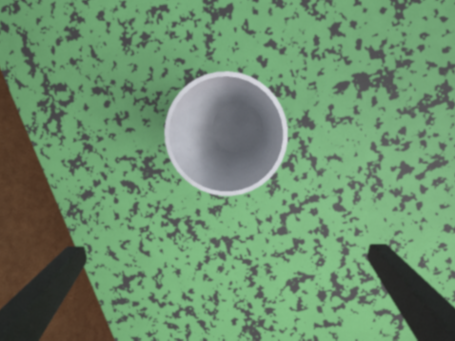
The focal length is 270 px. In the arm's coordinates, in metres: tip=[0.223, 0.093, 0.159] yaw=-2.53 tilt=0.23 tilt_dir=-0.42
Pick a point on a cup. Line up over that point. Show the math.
Cup: at (226, 133)
Going straight down, the gripper lands at: (242, 189)
Error right in the image ≈ -0.026 m
Error up in the image ≈ 0.031 m
Image right, in the arm's axes = (cos(yaw), sin(yaw)) = (cos(-2.53), sin(-2.53)) = (-0.819, -0.574)
Image up, in the arm's axes = (-sin(yaw), cos(yaw)) = (0.574, -0.819)
Move = error right × image right + error up × image up = -0.026 × (-0.819, -0.574) + 0.031 × (0.574, -0.819) = (0.039, -0.010) m
New position = tip + move = (0.223, 0.093) + (0.039, -0.010) = (0.262, 0.083) m
Length of the move = √(0.039² + (-0.010)²) = 0.040 m
Lined up to begin with (within 0.02 m)? 0.040 ≥ 0.02, so no
